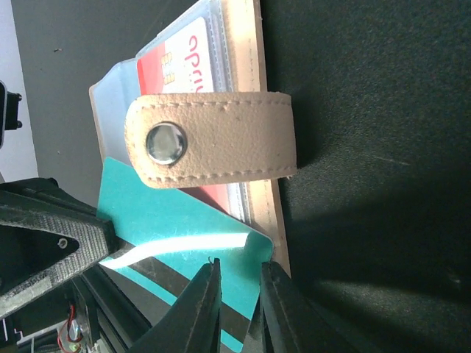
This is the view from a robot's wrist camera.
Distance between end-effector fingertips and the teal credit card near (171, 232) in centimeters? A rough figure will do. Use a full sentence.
From the end effector fingertips to the teal credit card it is 4 cm.
